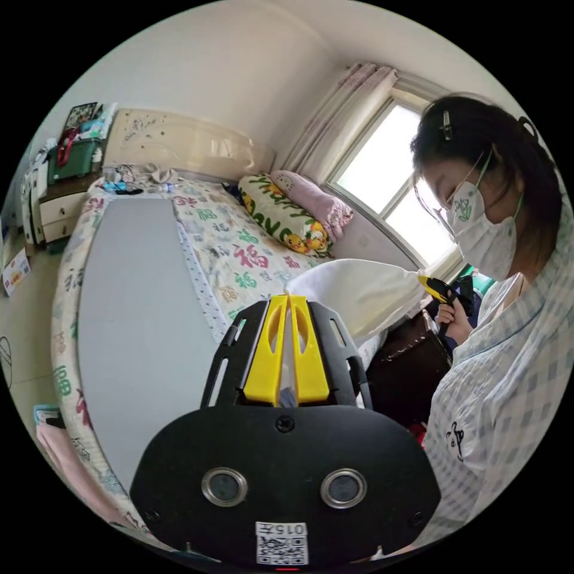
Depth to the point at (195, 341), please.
0.56m.
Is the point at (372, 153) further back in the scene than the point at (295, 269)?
Yes.
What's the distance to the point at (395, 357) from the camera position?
1.08m.
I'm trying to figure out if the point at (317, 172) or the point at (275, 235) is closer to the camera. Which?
The point at (275, 235).
